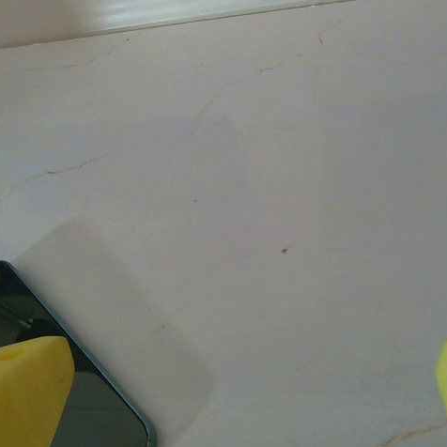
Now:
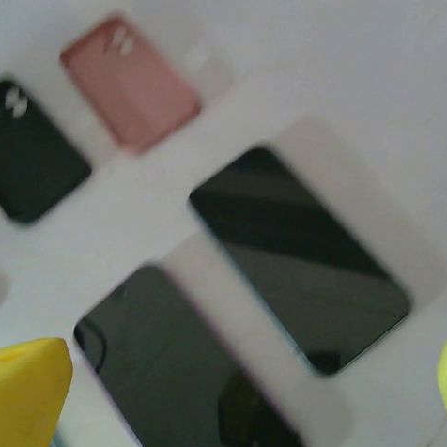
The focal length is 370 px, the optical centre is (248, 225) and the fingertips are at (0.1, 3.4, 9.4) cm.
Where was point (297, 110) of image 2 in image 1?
[58, 214]
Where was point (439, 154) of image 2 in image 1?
[203, 234]
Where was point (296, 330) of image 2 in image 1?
out of view
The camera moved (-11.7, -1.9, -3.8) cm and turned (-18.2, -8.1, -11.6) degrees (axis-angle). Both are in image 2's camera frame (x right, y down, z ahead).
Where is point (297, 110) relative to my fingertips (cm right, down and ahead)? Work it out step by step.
Match in image 1: (58, 214)
Lens distortion: small
Corrected for the turn = (58, 214) rotated by (18.2, 8.1, 11.6) degrees = (126, 62)
Parallax in x = 126 − 297 = -171 px
Pixels from centre = 126 − 248 = -122 px
Depth = (focal length × move right − pixels from centre × move ahead) / parallax = (370 × (-11.7) − (-122) × (-3.8)) / (-171) = (-4329 − 463.6) / (-171) = -4792.6 / (-171) = 28.0 cm
Right of the camera = (x − centre x) × depth / focal length = (297 − 248) × 28.0 / 370 = 3.7 cm
Down from the camera = (y − centre y) × depth / focal length = (110 − 225) × 28.0 / 370 = -8.7 cm
From the fingertips = (right, down, depth) − fingertips = (3.7, -8.7, 28.0) − (0.1, 3.4, 9.4) = (3.6, -12.1, 18.6) cm
Between the fingers? no
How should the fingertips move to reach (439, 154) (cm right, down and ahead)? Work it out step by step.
Match in image 1: (203, 234)
Lens distortion: small
Corrected for the turn = (203, 234) rotated by (18.2, 8.1, 11.6) degrees = (266, 110)
Parallax in x = 266 − 439 = -173 px
Pixels from centre = 266 − 248 = 18 px
Depth = (focal length × move right − pixels from centre × move ahead) / parallax = (370 × (-11.7) − 18 × (-3.8)) / (-173) = (-4329 − (-68.4)) / (-173) = -4260.6 / (-173) = 24.6 cm
Right of the camera = (x − centre x) × depth / focal length = (439 − 248) × 24.6 / 370 = 12.7 cm
Down from the camera = (y − centre y) × depth / focal length = (154 − 225) × 24.6 / 370 = -4.7 cm
From the fingertips = (right, down, depth) − fingertips = (12.7, -4.7, 24.6) − (0.1, 3.4, 9.4) = (12.6, -8.1, 15.2) cm
Between the fingers? no
